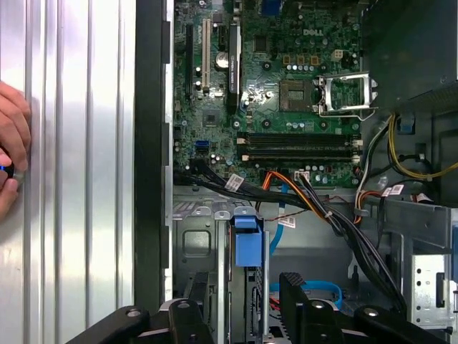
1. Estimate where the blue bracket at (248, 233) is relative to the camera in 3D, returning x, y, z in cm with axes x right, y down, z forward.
(1.7, 4.6, 22.6)
